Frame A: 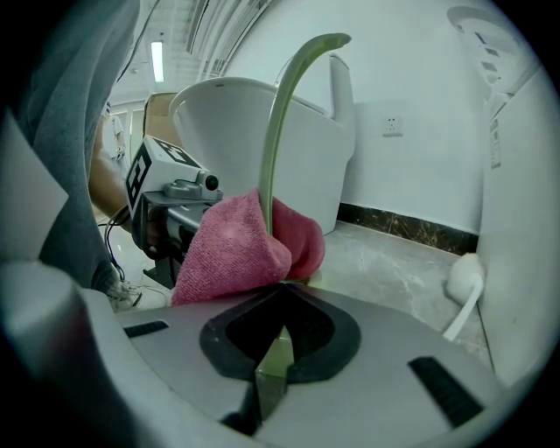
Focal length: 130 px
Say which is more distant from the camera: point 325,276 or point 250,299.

point 325,276

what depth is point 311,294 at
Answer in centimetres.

8.6

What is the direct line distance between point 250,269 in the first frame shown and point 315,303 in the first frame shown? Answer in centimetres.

4.6

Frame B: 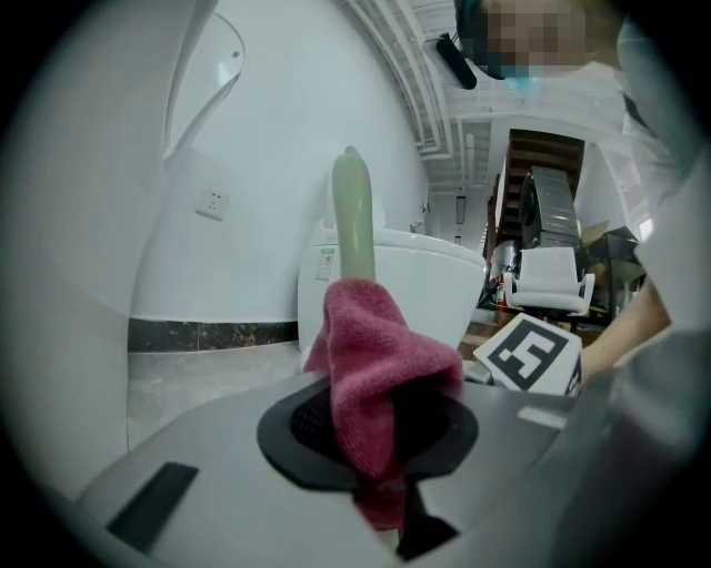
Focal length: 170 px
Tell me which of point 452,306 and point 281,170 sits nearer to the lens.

point 452,306

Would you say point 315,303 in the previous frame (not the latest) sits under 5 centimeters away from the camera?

Nope.

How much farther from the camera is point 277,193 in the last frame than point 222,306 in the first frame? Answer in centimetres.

49.4

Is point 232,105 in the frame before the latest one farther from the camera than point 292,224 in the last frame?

Nope.

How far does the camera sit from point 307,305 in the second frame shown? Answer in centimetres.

57.7

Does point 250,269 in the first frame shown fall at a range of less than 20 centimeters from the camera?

Yep.

